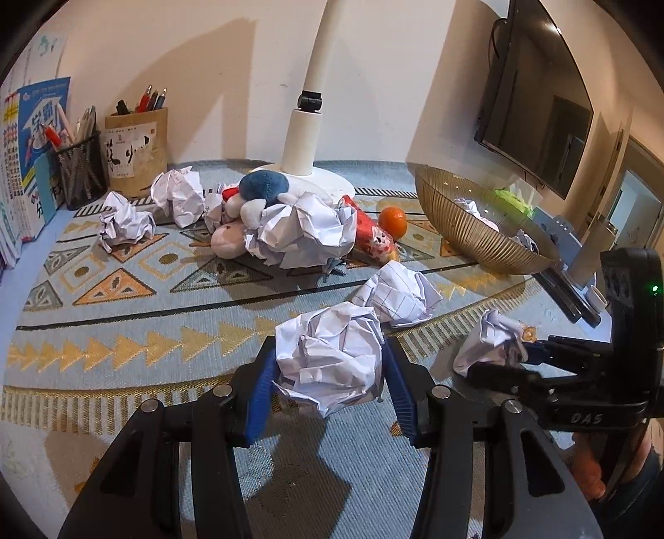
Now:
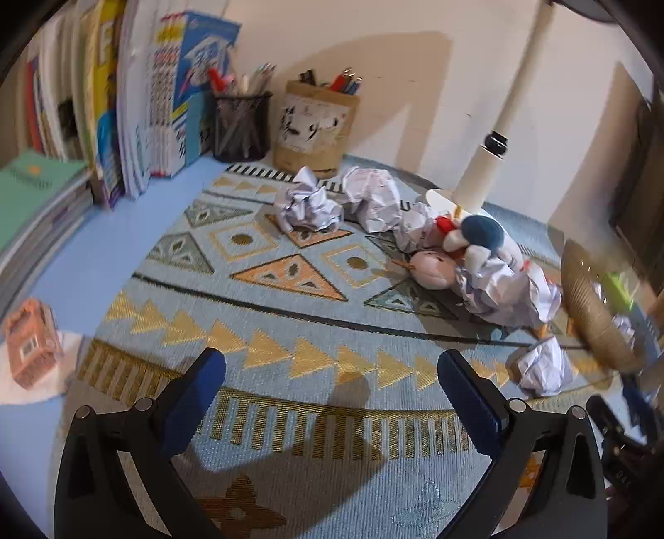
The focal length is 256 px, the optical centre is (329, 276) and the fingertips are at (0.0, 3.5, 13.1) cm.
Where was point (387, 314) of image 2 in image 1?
[192, 294]
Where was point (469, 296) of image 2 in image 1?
[255, 250]
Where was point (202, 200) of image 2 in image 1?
[56, 249]
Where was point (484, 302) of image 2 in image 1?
[272, 251]
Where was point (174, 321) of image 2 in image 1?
[42, 351]
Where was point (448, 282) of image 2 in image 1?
[236, 245]
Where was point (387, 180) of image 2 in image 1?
[183, 175]
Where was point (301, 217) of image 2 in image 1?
[113, 236]
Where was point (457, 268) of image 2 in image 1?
[244, 229]
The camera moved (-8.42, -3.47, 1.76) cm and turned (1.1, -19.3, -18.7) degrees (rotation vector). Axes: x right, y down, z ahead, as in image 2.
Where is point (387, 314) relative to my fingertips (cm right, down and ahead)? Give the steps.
Match in image 1: (192, 294)
Lens distortion: too large to triangulate
Depth by eye ≈ 18.2 cm
Right of the camera = (x - centre x) · depth / focal length = (387 - 329) · 18.2 / 256 = 4.1 cm
Down from the camera = (y - centre y) · depth / focal length = (314 - 276) · 18.2 / 256 = 2.7 cm
From the fingertips = (right, down, depth) - fingertips = (4.1, 2.7, 18.2) - (0.0, 3.5, 13.1) = (4.1, -0.8, 5.1) cm
If I closed now, would that point be between the fingertips? no
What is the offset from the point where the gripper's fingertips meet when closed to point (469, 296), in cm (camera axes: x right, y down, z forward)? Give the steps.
Match in image 1: (255, 250)
Lens distortion: too large to triangulate
Depth by eye ≈ 16.1 cm
Right of the camera ≈ 9.9 cm
Down from the camera ≈ 1.4 cm
From the fingertips = (right, down, depth) - fingertips = (9.9, 1.4, 16.1) - (0.0, 3.5, 13.1) = (9.9, -2.1, 3.0) cm
If I closed now, would that point be between the fingertips? no
